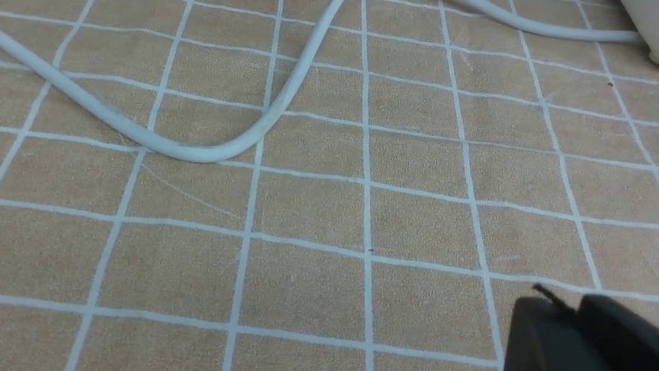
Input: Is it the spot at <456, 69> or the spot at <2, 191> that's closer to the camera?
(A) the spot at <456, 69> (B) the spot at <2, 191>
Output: (B) the spot at <2, 191>
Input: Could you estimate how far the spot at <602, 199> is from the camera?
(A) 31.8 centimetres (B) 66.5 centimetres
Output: (A) 31.8 centimetres
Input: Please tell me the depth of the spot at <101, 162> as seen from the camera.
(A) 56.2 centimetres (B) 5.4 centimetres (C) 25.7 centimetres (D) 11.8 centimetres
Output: (C) 25.7 centimetres
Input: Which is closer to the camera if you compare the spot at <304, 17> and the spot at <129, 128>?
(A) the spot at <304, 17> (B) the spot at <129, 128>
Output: (B) the spot at <129, 128>
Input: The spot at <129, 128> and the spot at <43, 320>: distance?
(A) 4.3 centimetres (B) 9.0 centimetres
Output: (B) 9.0 centimetres
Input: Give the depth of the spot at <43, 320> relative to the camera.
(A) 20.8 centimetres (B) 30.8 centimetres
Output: (A) 20.8 centimetres
